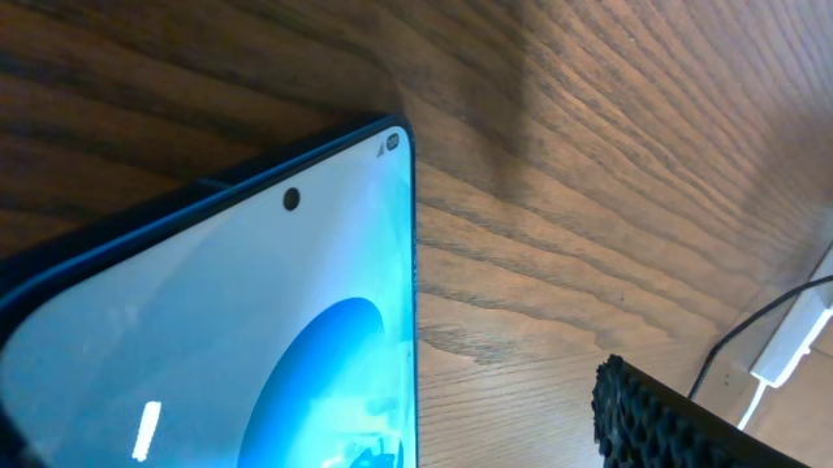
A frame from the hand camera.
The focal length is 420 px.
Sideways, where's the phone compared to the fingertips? Left: 3.2 centimetres.
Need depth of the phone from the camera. ~6.7 centimetres.
